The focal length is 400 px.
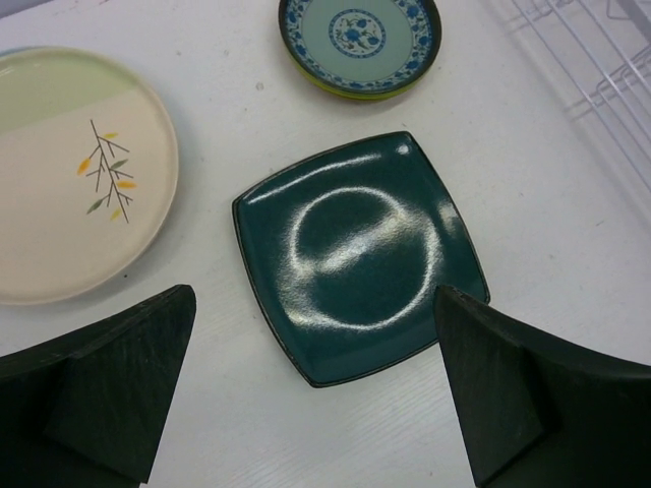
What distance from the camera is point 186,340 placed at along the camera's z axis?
14.4cm

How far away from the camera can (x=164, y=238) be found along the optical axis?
0.337 meters

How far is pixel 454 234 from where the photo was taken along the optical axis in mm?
334

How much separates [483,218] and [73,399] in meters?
0.352

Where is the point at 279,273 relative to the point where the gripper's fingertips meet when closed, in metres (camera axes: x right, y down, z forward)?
(-0.033, 0.003, 0.168)

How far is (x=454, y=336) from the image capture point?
126 millimetres

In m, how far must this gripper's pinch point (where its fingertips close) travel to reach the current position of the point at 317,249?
0.176

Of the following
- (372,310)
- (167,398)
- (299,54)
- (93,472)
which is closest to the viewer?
(93,472)

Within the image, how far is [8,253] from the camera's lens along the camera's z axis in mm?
324

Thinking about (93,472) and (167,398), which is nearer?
(93,472)

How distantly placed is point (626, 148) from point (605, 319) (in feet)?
0.567

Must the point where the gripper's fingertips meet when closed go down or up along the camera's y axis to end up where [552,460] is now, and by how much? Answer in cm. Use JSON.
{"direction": "down", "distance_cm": 2.3}

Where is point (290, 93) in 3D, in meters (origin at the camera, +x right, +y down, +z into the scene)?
(-0.035, -0.145, 0.369)

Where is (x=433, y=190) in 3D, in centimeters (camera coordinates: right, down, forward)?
(9.0, -5.0, 33.8)

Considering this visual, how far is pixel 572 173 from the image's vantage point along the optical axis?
1.253 feet

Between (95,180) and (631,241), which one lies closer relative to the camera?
(95,180)

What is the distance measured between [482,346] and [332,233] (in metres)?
0.231

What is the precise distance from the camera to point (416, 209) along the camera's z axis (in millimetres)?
337

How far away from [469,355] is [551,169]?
1.110 ft

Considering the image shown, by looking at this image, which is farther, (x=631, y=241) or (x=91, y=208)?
(x=631, y=241)

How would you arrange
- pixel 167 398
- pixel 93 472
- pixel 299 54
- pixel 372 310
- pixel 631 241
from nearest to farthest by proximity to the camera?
pixel 93 472 → pixel 167 398 → pixel 372 310 → pixel 299 54 → pixel 631 241

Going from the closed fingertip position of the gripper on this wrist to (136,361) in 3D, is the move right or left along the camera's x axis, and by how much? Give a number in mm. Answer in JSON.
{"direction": "left", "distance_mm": 45}

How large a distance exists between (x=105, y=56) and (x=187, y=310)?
29.4 cm

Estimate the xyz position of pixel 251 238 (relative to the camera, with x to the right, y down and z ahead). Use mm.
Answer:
(-61, -9, 318)

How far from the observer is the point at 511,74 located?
39.3 centimetres

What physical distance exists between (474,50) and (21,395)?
444 millimetres

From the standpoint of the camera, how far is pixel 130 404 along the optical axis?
0.335 feet
